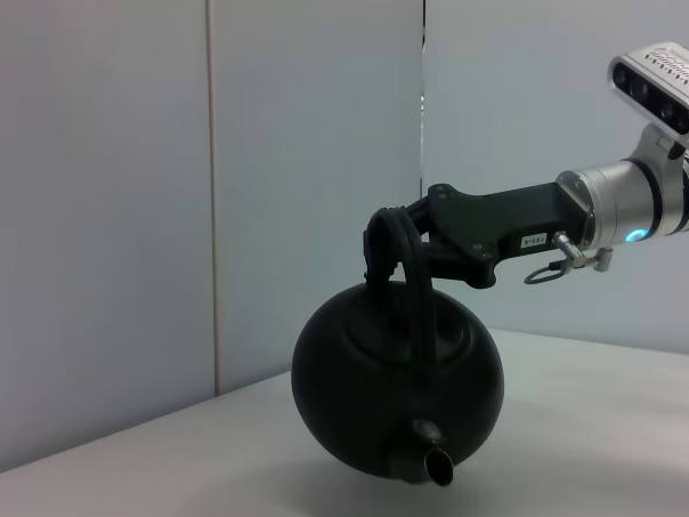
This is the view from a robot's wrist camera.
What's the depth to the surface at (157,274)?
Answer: 58.5 centimetres
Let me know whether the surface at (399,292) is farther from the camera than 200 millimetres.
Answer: yes
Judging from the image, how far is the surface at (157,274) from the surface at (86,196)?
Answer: 9.3 centimetres
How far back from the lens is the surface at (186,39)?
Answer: 58.5 centimetres
